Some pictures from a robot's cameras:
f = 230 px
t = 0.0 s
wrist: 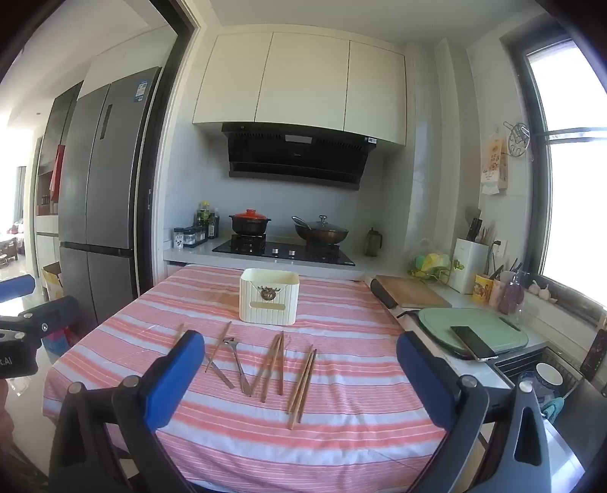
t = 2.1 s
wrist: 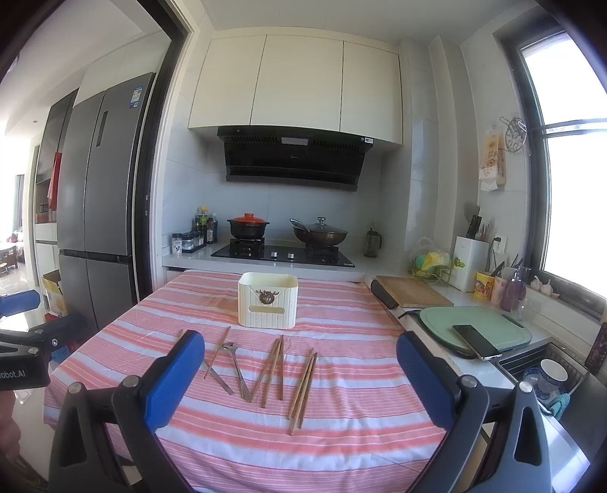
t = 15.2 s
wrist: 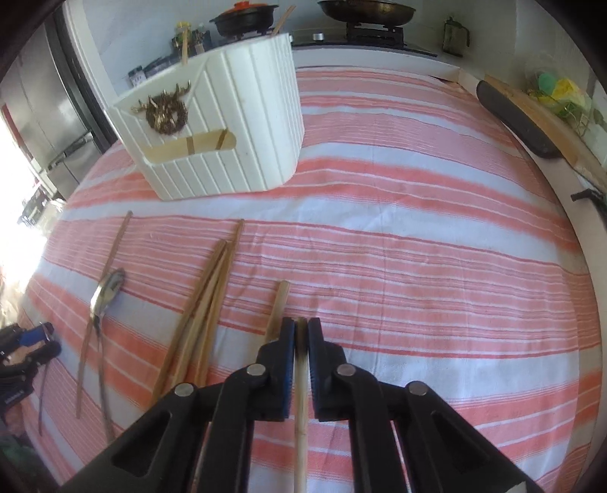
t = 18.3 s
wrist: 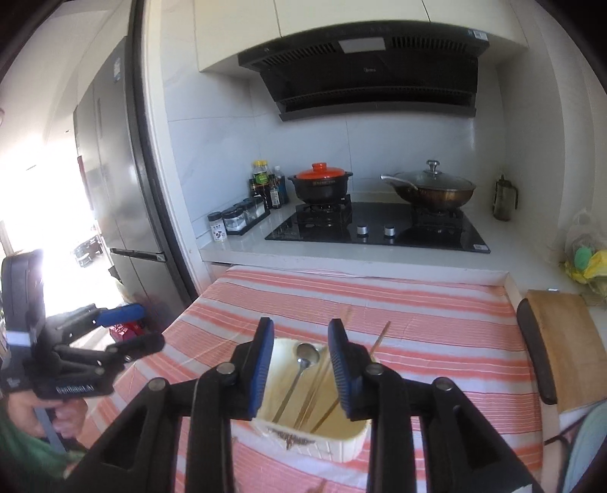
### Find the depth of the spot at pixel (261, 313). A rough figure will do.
22 inches

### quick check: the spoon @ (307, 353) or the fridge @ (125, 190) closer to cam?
The spoon

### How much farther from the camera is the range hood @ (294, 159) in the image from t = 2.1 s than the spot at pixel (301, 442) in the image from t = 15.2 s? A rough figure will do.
50 inches

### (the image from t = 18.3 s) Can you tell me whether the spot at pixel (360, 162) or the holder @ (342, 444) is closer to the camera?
The holder @ (342, 444)

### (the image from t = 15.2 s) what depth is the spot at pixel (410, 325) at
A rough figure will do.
5 inches

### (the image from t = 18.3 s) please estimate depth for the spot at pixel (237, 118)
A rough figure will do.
37 inches

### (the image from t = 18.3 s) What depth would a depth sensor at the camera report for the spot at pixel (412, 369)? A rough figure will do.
14 inches

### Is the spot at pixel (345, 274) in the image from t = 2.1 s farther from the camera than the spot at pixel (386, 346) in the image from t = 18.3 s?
Yes

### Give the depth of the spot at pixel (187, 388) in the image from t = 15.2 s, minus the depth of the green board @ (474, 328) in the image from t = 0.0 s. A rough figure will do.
-18 inches

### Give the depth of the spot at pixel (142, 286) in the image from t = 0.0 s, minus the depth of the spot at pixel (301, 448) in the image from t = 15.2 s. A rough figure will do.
37 inches

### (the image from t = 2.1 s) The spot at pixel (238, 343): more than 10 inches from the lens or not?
Yes

